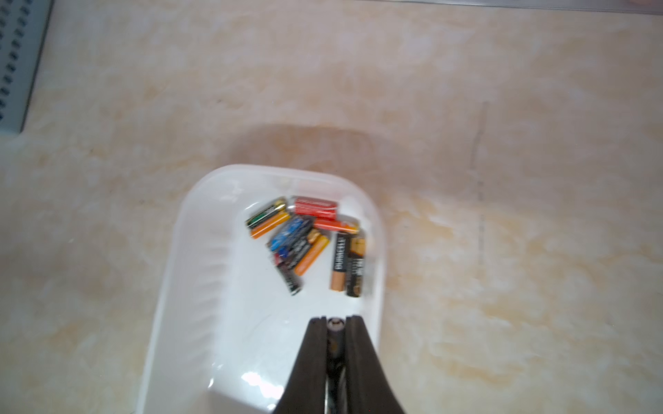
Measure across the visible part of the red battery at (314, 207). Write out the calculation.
True span ≈ 4.2 cm
Edges: (293, 204), (336, 211)
Apparent span = √((336 - 293)² + (211 - 204)²) = 44 px
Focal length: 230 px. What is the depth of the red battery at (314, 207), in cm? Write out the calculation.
Distance from the camera = focal length · true span / apparent span = 230 · 4.2 / 44 = 22.0 cm
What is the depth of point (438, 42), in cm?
24.4
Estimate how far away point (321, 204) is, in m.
0.221
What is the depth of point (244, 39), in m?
0.279
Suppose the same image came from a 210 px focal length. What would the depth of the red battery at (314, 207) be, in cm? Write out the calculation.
Distance from the camera = focal length · true span / apparent span = 210 · 4.2 / 44 = 20.0 cm
